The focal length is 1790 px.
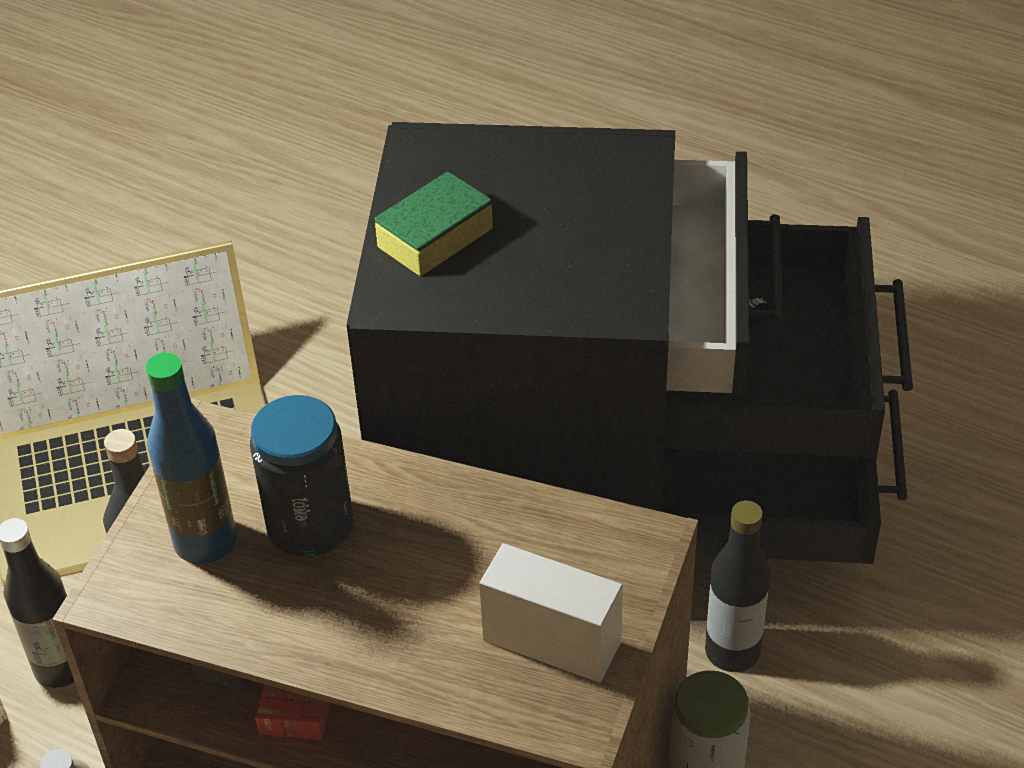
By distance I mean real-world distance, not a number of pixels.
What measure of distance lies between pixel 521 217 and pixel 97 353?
62.5cm

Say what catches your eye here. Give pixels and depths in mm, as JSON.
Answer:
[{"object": "laptop", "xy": [102, 381], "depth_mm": 2162}]

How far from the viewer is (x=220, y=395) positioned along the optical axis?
221.3cm

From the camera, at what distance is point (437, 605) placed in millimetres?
1613

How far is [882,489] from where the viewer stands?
1.919 m

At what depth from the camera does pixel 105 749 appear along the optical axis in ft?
5.786

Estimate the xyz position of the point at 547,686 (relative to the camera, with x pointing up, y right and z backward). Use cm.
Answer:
(-26.1, 3.1, -155.0)

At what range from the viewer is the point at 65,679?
6.321 feet

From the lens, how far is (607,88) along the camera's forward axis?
264.3cm

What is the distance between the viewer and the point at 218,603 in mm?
1622

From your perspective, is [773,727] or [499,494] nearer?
[499,494]

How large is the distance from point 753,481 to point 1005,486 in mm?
329

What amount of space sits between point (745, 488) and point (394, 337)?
19.30 inches

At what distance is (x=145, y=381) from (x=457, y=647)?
756mm

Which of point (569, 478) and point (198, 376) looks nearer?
point (569, 478)

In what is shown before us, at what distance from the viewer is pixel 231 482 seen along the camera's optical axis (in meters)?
1.722

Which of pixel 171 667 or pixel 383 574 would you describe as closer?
pixel 383 574

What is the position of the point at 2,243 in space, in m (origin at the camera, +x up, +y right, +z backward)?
(0.191, -0.693, -2.440)
